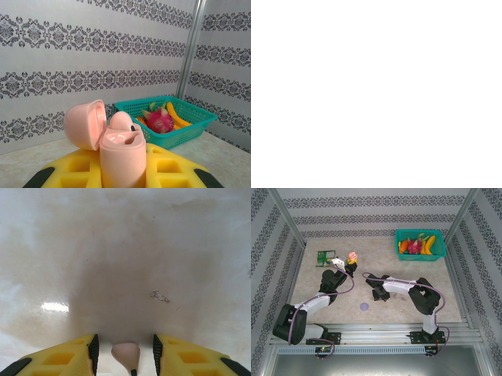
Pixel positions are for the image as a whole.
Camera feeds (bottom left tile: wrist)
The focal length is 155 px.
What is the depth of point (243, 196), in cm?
6.8
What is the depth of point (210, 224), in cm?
7.2
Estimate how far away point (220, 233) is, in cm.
7.4
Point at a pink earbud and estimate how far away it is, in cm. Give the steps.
Position in the image: (125, 354)
Endpoints: (115, 359), (139, 359)
Span in the image = 139 − 115 = 24 px
Physical span ≈ 1.4 cm
Depth = focal length × physical span / span in the image = 155 × 1.4 / 24 = 9.0 cm
